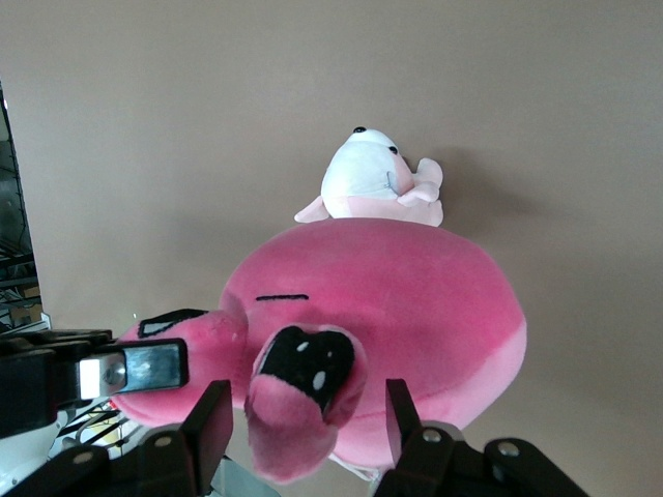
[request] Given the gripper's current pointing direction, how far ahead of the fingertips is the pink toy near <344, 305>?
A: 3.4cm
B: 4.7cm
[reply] A
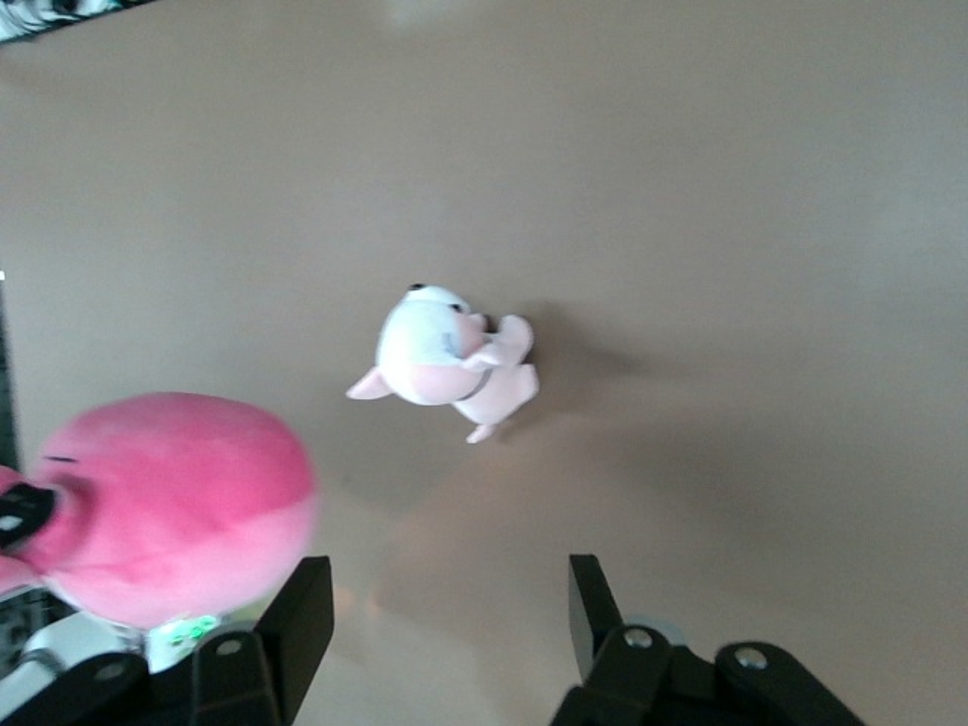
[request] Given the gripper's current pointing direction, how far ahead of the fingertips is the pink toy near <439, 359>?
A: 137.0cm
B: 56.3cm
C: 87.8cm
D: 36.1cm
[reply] D
